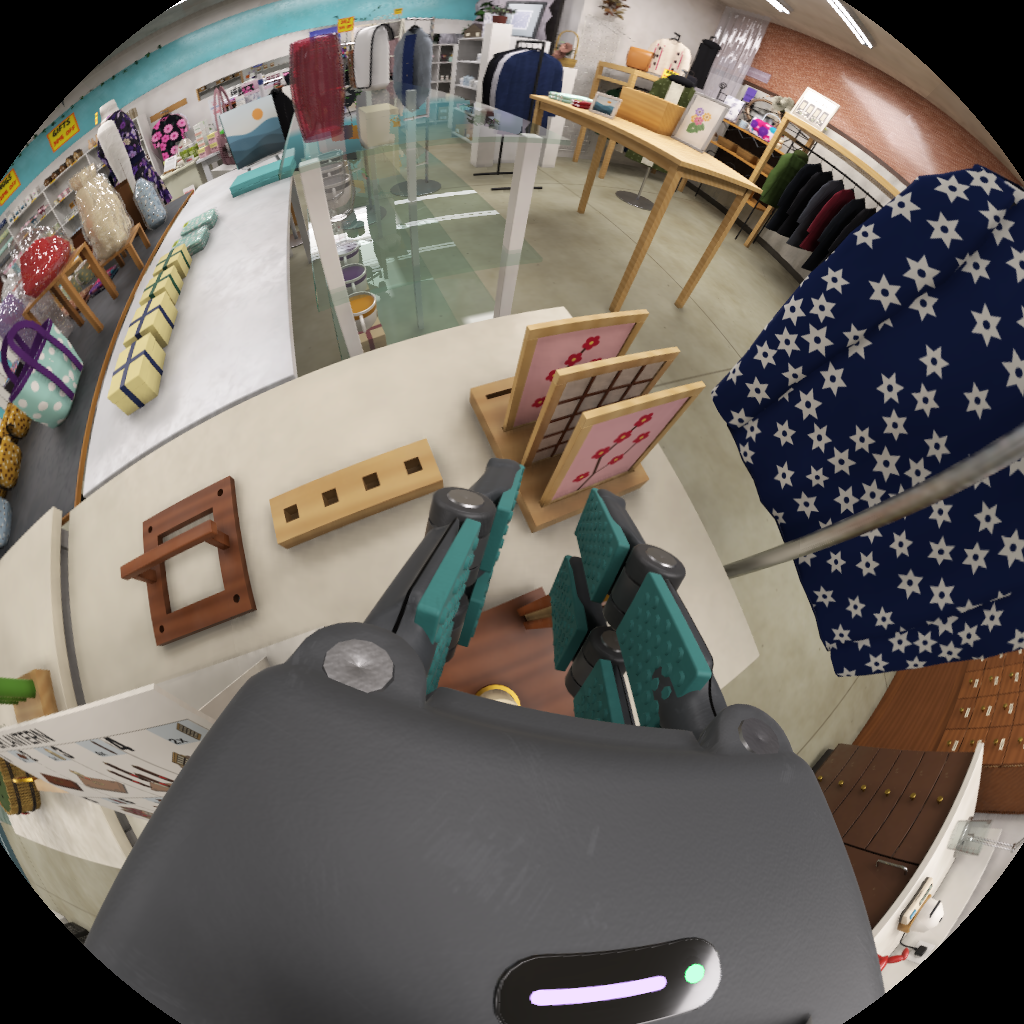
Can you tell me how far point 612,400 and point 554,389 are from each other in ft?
0.31

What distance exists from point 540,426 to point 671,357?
0.14 metres

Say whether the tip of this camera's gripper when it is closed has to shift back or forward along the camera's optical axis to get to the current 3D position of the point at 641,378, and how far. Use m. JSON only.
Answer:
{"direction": "forward", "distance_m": 0.182}

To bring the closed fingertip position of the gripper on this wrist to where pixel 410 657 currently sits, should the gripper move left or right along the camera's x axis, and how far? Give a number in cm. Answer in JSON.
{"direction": "left", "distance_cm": 2.1}

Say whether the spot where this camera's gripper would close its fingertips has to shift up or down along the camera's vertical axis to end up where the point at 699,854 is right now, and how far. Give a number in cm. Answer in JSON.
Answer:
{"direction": "down", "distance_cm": 1.7}

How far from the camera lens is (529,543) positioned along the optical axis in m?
0.41

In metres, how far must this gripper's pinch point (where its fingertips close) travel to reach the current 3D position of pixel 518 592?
0.27

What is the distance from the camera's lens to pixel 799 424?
366 mm

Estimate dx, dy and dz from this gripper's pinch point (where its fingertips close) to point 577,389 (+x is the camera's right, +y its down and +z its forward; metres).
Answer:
(0.044, -0.115, 0.157)

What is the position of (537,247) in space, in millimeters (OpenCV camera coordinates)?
(151, -1571, 1789)

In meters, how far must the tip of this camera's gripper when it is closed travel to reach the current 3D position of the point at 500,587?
0.27

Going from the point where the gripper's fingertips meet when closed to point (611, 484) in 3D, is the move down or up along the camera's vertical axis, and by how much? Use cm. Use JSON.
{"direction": "up", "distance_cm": 4.7}

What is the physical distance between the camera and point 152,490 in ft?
1.17

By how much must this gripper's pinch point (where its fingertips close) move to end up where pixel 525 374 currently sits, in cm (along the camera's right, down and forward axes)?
(0.3, -14.2, 19.3)

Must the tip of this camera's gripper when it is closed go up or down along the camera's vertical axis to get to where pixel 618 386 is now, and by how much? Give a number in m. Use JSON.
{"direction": "up", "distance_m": 0.128}

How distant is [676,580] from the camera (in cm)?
8.4

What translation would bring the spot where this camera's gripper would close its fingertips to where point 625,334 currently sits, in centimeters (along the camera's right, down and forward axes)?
(10.2, -18.9, 19.1)

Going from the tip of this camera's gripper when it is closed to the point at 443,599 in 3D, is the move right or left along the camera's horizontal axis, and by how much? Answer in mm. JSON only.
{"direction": "left", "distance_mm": 19}

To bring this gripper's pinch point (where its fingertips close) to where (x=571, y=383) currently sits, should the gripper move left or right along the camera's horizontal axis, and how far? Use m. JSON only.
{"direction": "right", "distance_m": 0.037}

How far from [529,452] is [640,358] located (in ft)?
0.48
